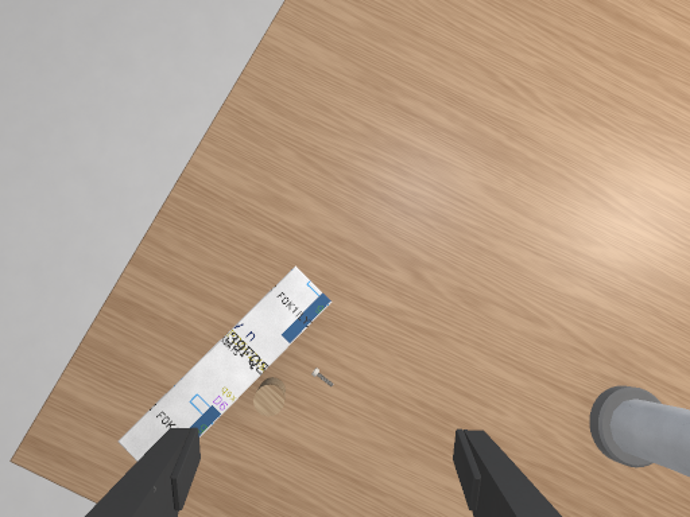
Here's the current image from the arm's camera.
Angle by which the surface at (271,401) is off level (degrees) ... 0 deg
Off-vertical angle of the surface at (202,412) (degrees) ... 90 deg
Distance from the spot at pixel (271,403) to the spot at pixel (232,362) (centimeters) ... 14.5 cm
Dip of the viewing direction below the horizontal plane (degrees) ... 79 deg
